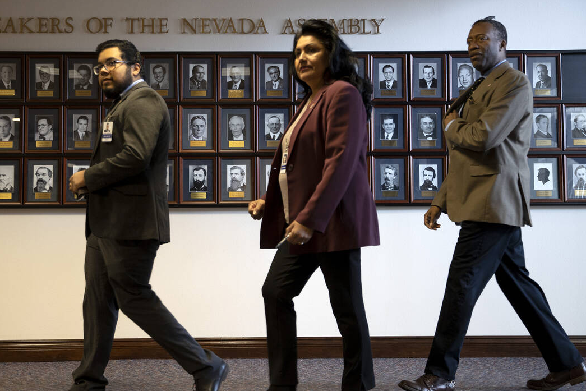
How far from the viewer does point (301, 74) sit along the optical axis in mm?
2612

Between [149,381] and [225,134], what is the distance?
1620 millimetres

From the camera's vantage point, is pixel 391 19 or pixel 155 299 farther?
pixel 391 19

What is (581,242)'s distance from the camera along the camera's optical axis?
421cm

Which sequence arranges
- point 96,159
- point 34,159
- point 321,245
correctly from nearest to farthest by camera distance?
1. point 321,245
2. point 96,159
3. point 34,159

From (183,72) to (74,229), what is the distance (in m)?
1.25

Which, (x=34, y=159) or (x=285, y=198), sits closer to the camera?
(x=285, y=198)

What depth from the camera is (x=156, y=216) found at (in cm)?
278

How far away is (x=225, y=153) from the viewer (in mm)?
4127

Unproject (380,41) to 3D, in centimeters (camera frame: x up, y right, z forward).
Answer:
(102, 58, 421)

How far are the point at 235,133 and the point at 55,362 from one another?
6.10 feet

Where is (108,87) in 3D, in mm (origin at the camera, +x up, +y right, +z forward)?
(509, -867, 2955)

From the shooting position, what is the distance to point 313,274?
165 inches

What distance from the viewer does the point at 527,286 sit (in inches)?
125

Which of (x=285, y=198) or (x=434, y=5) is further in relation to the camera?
(x=434, y=5)

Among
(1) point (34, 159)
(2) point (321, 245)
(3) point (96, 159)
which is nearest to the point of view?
(2) point (321, 245)

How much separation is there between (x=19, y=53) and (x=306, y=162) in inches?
99.4

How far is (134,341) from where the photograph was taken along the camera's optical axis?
4.05m

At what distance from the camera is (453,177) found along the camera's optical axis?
3.18 m

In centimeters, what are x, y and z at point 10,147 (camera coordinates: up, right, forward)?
(31, -183, 406)

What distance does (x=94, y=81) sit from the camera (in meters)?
4.10

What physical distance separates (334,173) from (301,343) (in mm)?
2009

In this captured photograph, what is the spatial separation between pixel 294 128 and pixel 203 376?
118 centimetres
